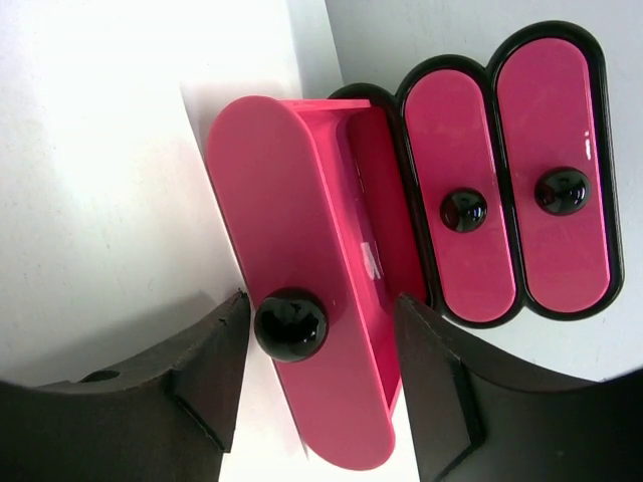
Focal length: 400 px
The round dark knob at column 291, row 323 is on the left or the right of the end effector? I'd say left.
